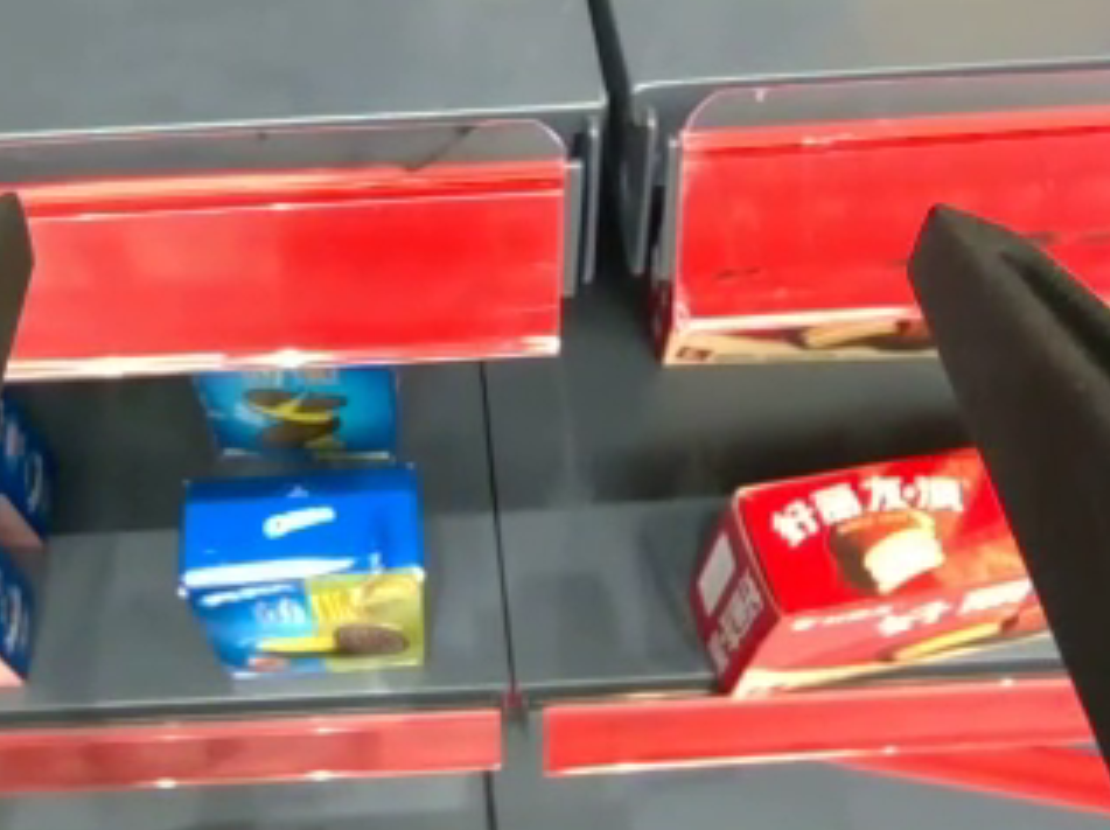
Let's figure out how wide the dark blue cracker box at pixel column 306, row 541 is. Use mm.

Just about 95 mm.

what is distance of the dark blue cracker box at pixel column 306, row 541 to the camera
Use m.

0.453 m or so.

